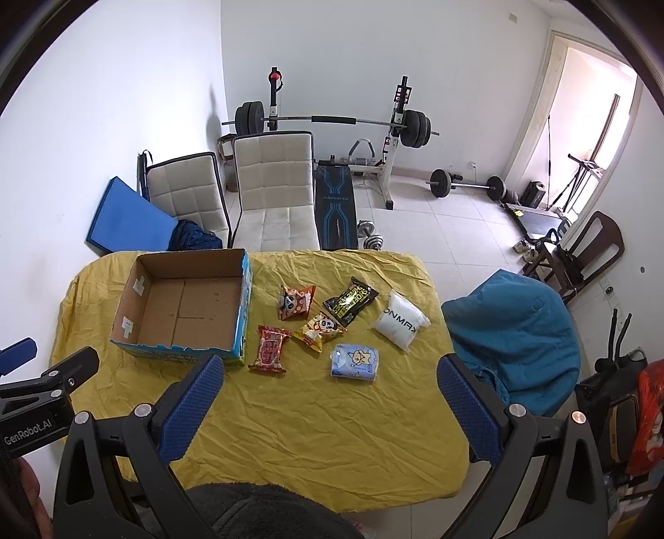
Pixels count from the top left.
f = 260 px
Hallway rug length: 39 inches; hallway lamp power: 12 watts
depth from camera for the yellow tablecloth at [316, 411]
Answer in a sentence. The estimated depth of the yellow tablecloth at [316, 411] from the camera is 0.463 m.
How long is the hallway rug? 39 inches
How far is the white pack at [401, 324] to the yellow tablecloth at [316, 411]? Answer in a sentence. The distance from the white pack at [401, 324] to the yellow tablecloth at [316, 411] is 0.264 m.
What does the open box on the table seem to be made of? It seems to be made of cardboard.
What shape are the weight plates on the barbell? Round, like discs
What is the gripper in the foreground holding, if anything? Nothing
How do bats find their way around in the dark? Many bats use echolocation, making high-pitched sounds and listening for the echoes.
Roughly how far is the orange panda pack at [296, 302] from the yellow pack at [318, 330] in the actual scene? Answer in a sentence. Between the orange panda pack at [296, 302] and the yellow pack at [318, 330], the distance is 0.089 m.
